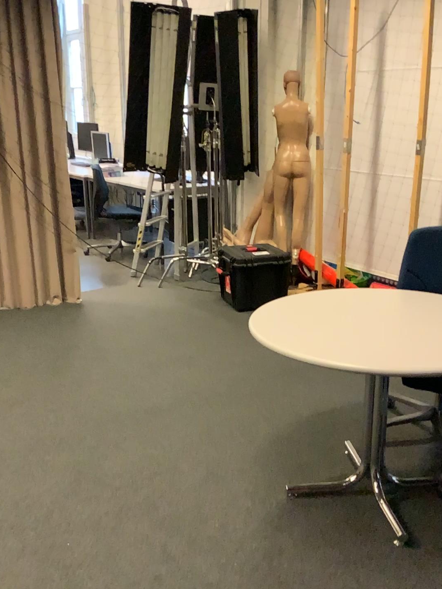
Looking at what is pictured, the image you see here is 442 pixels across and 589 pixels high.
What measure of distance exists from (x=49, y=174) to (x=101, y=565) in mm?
3419

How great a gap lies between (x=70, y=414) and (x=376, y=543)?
5.48ft

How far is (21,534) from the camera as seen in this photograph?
236 cm

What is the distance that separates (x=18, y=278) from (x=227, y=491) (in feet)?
9.73

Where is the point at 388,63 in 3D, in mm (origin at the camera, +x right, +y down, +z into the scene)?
(1263, -1745, 4983)

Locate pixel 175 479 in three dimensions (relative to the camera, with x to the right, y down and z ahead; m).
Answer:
(-0.19, 0.78, 2.74)

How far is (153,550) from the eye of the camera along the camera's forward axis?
2278mm

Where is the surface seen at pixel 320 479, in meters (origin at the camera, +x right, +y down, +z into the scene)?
(0.42, 0.78, 2.76)

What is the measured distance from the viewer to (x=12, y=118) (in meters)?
4.70

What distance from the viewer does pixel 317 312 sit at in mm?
2508

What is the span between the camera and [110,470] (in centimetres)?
280

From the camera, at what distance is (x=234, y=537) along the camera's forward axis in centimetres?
234

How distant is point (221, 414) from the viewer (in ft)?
10.9

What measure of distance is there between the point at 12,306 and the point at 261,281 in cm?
191

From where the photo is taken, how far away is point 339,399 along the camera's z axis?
3498 mm

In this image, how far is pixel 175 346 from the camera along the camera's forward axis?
422cm

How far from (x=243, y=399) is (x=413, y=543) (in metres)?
1.35

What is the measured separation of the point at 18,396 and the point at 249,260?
2.08 meters
